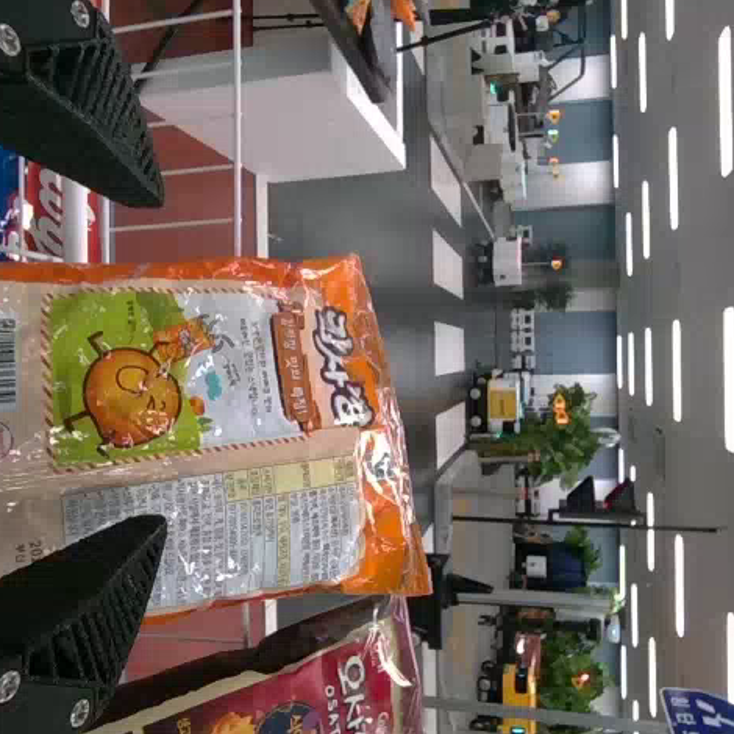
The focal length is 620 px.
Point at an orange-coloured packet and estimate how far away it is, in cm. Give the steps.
Pixel: (210, 394)
Endpoints: (156, 264), (166, 613)
Span in pixels = sqrt((166 - 156)^2 + (613 - 264)^2) = 349 px
Physical span ≈ 13.4 cm
Depth = focal length * physical span / span in pixels = 620 * 13.4 / 349 = 23.8 cm
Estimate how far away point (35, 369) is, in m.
0.211
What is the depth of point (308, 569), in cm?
25.1
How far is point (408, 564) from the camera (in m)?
0.282
